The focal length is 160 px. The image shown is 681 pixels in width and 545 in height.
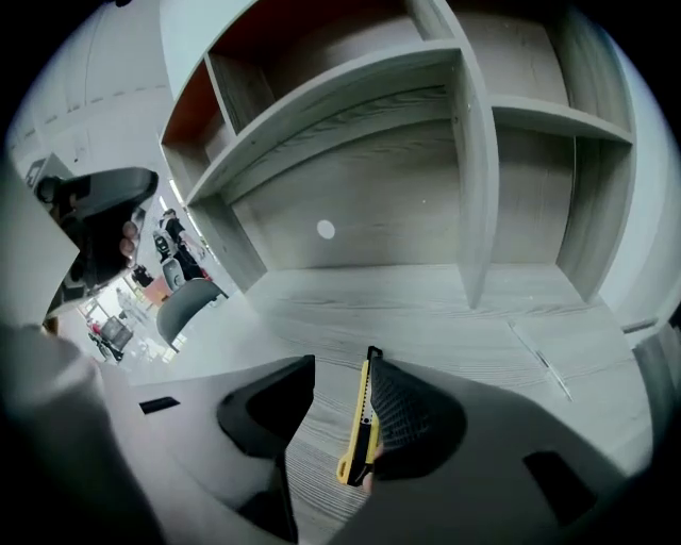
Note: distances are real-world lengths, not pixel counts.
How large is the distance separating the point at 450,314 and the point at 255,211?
541 millimetres

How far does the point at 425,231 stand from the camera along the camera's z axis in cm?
30.2

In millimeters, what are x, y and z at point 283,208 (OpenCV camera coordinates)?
(-151, -181, 393)

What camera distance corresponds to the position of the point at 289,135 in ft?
0.804

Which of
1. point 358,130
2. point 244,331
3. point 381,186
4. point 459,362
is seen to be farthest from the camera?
point 244,331

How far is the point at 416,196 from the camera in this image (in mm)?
266

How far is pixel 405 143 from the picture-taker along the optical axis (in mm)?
214

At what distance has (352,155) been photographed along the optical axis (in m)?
0.260

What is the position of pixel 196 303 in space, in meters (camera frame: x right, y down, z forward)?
(-0.843, 0.161, 0.745)

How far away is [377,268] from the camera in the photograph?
1.285 feet

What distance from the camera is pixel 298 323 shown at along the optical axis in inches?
12.50

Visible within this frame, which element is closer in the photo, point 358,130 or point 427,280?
point 358,130

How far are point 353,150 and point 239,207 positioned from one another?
0.389 metres

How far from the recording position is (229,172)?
0.293m

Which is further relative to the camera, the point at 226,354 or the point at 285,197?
the point at 285,197

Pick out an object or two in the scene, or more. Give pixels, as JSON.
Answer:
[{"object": "yellow utility knife", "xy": [360, 420]}]

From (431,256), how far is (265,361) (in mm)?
400

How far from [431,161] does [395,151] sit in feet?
0.210
